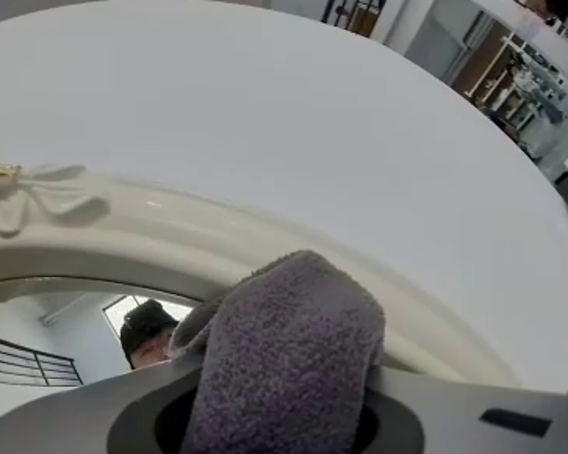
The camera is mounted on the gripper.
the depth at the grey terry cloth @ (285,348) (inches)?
about 2.8 inches
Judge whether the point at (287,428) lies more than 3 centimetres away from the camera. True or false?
true
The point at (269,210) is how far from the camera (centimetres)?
about 11.8 centimetres
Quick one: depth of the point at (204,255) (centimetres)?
about 9.6 centimetres
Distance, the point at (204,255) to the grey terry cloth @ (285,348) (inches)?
about 2.0 inches
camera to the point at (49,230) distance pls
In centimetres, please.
about 7.8 centimetres
